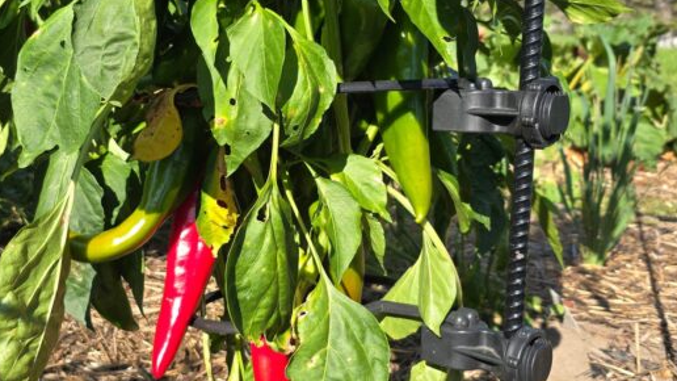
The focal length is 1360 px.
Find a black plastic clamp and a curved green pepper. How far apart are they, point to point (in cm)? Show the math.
Black plastic clamp: at (504, 111), depth ≈ 91.7 cm
Curved green pepper: at (407, 113), depth ≈ 99.7 cm
Difference across the image ≈ 5.7 cm
Depth difference = 99.7 − 91.7 = 8.0 cm
Straight-line distance = √(difference across the image² + depth difference²) = √(5.7² + 8.0²) = 9.8 cm
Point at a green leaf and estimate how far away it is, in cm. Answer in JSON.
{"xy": [29, 302], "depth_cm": 90.0}
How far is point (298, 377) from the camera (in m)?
0.95
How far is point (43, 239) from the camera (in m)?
0.92
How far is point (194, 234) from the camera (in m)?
1.03
